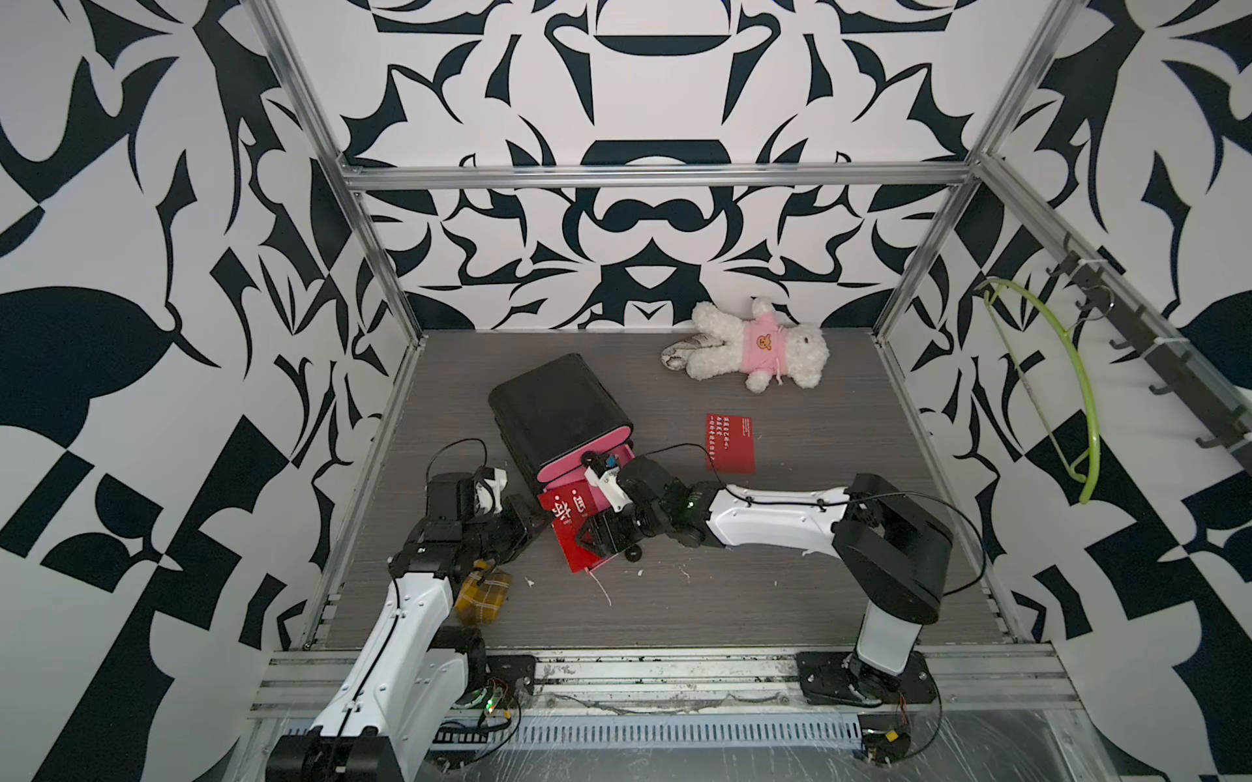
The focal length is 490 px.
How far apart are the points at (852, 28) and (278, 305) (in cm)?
100.9
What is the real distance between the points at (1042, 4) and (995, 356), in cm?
54.6
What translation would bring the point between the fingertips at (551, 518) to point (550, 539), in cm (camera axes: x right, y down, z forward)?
0.0, 3.1, -1.5
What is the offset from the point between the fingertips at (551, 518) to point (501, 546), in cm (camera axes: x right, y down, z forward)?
-5.7, 1.1, -10.7
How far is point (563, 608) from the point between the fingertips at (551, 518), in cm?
15.3
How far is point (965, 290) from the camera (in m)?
0.98
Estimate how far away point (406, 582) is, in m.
0.56
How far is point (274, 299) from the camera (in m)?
0.78
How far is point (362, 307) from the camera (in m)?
1.05
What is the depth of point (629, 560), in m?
0.84
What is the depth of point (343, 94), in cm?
84.4
